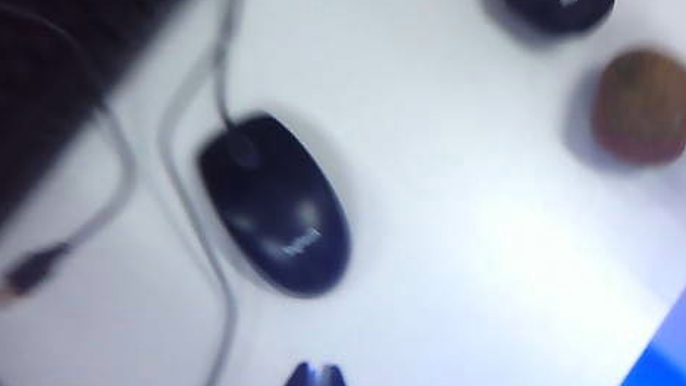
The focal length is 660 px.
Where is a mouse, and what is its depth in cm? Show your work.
Pixel: (273, 198)
Opposite edges: (226, 129), (332, 286)
Size in the image = √((332 − 226)² + (286 − 129)²) = 189 px
Real size ≈ 10.8 cm
Distance from the camera = focal length × real size ÷ size in the image = 660 × 10.8 ÷ 189 = 37.7 cm
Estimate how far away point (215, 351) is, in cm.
37.3
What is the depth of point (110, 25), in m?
0.377
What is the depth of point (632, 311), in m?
0.400
